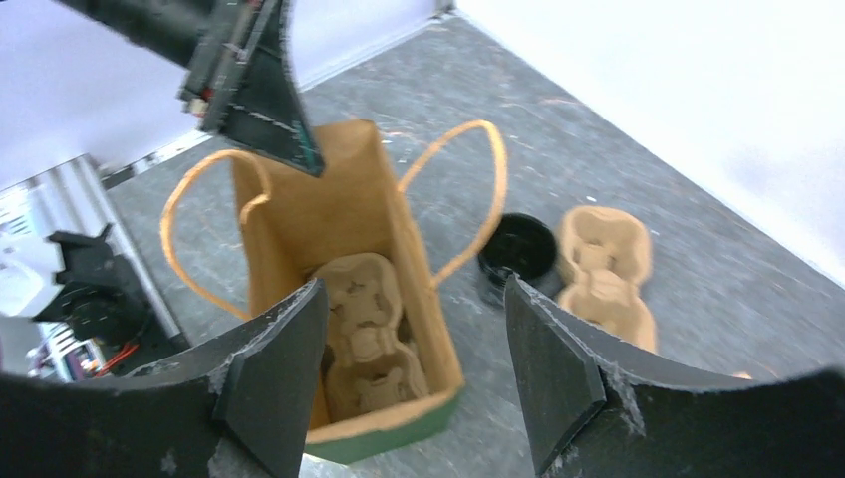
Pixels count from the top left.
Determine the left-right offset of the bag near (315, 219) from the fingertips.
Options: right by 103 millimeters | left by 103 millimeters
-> left by 103 millimeters
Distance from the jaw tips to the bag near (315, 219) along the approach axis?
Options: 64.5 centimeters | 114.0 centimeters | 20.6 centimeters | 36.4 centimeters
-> 20.6 centimeters
